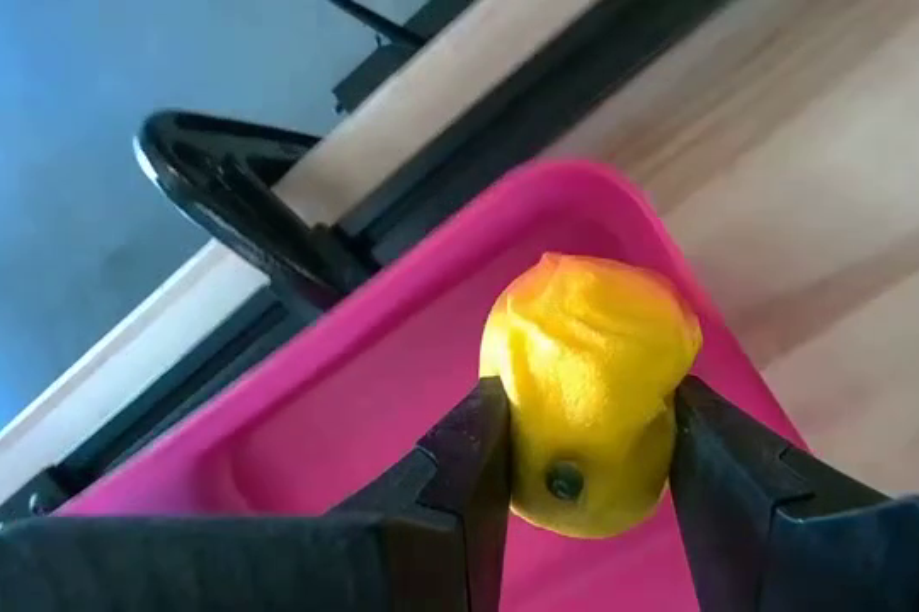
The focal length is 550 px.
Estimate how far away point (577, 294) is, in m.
0.094
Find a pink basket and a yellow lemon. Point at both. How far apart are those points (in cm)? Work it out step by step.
Pink basket: at (332, 427), depth ≈ 19.2 cm
Yellow lemon: at (589, 391), depth ≈ 8.9 cm
Difference in the image plane ≈ 8.4 cm
Depth difference = 19.2 - 8.9 = 10.3 cm
Total distance = √(difference in the image plane² + depth difference²) = √(8.4² + 10.3²) = 13.3 cm
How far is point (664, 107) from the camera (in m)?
0.159
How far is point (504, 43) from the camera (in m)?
0.158
